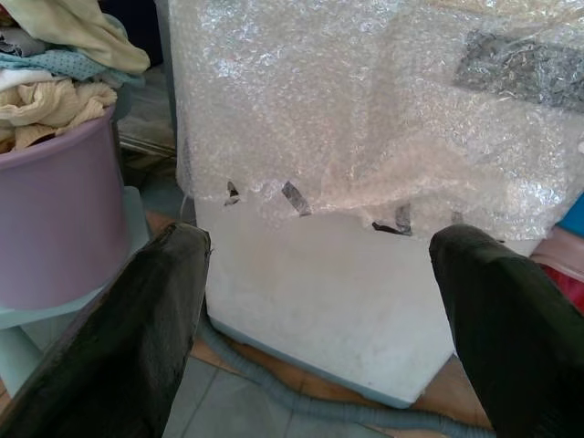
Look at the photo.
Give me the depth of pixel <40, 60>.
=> About 41.3 centimetres
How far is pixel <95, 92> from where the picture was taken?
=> About 46.8 centimetres
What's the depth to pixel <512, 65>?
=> About 31.7 centimetres
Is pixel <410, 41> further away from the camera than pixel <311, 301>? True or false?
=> False
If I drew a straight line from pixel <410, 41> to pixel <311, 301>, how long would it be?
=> About 45.6 centimetres
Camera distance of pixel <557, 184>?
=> About 34.7 centimetres
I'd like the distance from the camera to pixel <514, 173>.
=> About 35.3 centimetres
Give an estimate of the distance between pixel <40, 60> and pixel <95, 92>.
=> About 6.6 centimetres
